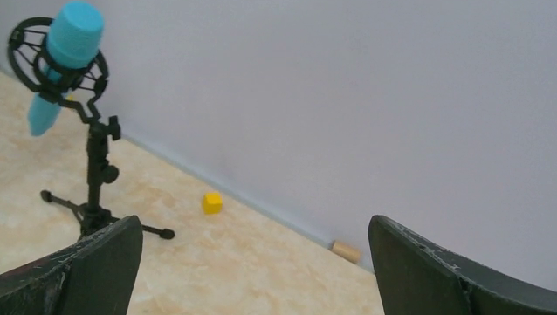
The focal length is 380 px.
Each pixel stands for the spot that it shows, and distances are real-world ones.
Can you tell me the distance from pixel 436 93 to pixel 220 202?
36.4 centimetres

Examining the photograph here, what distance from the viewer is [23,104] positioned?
2.227ft

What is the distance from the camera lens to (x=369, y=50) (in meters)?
0.530

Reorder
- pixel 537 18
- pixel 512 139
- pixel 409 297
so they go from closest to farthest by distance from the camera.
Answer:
pixel 409 297 → pixel 537 18 → pixel 512 139

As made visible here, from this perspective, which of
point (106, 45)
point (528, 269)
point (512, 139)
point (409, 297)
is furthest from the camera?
point (106, 45)

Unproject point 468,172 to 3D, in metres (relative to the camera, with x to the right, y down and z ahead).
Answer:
(0.276, 0.022, 0.557)

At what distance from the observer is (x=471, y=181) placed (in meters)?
0.561

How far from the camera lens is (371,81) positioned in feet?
1.795

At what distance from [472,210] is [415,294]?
0.543m

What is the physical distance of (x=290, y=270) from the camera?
59.1 centimetres

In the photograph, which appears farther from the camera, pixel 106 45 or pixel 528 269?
pixel 106 45

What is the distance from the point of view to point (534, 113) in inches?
19.54

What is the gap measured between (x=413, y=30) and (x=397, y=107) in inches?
4.21

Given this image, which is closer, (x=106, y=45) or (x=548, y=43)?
(x=548, y=43)

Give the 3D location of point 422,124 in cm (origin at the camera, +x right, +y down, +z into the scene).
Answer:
(20.6, -4.7, 54.9)

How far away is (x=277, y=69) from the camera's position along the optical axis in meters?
0.586

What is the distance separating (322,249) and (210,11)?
1.408 feet

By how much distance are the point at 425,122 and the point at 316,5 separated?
0.738 ft

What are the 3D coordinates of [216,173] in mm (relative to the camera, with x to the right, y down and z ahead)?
(-116, 30, 709)

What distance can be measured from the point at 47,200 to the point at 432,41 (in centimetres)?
57.2

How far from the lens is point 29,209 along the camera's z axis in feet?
1.669

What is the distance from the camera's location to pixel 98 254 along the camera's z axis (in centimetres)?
10.4
